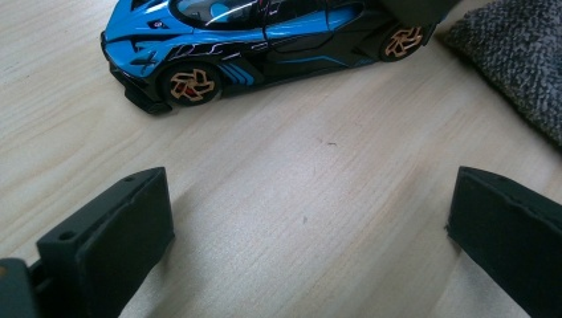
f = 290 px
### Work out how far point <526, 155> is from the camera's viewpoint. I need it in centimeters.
11.1 cm

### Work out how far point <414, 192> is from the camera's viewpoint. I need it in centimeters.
10.4 cm

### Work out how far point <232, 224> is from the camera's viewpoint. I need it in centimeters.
9.8 cm

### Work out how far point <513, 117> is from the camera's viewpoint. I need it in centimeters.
11.9 cm

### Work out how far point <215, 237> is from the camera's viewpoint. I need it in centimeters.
9.6 cm

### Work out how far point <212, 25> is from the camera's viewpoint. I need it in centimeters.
10.6 cm

